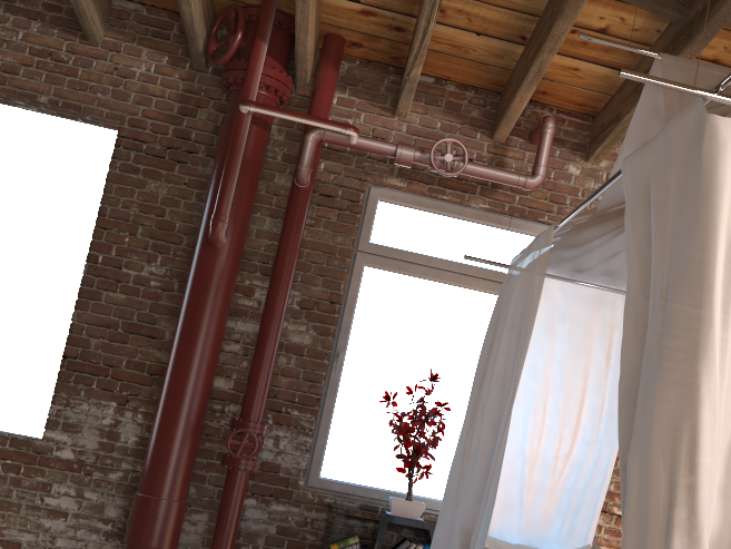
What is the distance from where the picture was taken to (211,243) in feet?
17.2

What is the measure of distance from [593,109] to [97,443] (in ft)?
11.1

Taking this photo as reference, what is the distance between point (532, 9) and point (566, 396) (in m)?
1.93

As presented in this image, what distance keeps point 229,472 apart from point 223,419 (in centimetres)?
37

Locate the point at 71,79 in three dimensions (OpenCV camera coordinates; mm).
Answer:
(-1625, -1070, 5745)

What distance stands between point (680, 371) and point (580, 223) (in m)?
1.76

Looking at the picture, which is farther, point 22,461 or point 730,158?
point 22,461

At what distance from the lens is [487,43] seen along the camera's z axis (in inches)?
210

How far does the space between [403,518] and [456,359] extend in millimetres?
1022

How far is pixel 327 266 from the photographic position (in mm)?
5656

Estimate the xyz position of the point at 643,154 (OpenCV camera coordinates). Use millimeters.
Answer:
(750, -326, 2632)

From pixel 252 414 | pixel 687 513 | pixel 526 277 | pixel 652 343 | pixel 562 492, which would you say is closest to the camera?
pixel 687 513

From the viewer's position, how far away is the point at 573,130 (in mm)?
5879

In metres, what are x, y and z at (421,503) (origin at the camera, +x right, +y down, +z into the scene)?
(0.30, 1.23, 5.19)

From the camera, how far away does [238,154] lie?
17.2 ft

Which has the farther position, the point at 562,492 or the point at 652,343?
the point at 562,492

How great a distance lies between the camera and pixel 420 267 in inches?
226

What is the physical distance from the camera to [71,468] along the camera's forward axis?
538 centimetres

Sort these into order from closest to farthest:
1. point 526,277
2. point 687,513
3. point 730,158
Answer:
point 687,513 < point 730,158 < point 526,277

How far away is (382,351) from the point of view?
5681 mm

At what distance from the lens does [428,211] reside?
230 inches

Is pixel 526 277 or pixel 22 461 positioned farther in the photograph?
pixel 22 461

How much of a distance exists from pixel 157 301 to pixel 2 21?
5.80ft
